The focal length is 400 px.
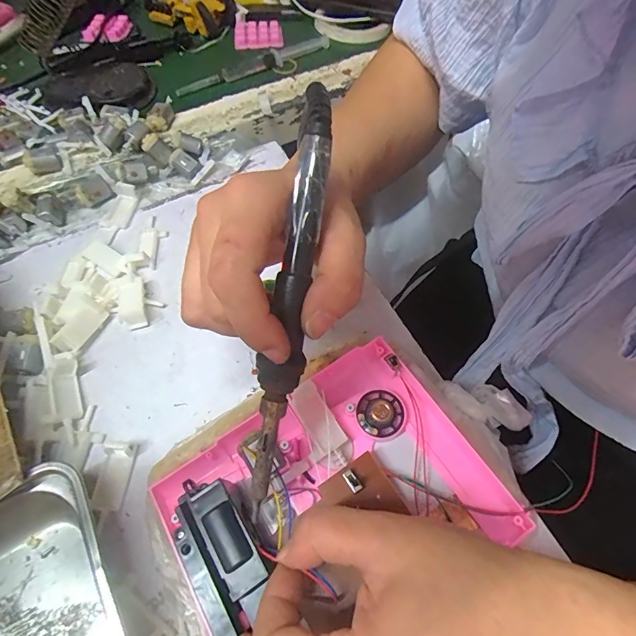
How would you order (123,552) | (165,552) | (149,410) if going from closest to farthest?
(165,552), (123,552), (149,410)

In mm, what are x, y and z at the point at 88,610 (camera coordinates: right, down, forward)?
(-125, 160, 219)

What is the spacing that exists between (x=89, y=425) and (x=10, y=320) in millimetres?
107

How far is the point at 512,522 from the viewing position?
21.0 cm

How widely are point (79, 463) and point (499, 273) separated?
0.315 m

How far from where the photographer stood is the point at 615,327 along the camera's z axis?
21.5 cm

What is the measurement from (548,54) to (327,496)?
0.828 ft

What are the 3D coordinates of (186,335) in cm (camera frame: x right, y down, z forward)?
(-10.3, 1.3, 31.6)

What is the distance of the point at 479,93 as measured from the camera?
0.287 metres

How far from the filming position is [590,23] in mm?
163

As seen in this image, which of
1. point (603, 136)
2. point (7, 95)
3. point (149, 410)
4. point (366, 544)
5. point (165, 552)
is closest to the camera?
point (366, 544)

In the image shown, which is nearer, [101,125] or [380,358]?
[380,358]

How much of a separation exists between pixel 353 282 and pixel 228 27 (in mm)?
498

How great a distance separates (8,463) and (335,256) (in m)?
0.210

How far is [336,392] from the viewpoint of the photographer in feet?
0.836

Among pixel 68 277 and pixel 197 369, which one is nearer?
pixel 197 369

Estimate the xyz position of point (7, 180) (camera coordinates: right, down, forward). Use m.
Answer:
(-0.288, -0.128, 0.372)

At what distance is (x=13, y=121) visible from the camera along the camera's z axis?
1.345 feet

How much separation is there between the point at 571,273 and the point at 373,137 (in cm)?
16.9

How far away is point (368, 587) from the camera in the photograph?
0.511 feet

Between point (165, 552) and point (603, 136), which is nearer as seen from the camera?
point (603, 136)

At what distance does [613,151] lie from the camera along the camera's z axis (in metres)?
0.190

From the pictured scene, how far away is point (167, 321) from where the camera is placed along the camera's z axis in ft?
1.050
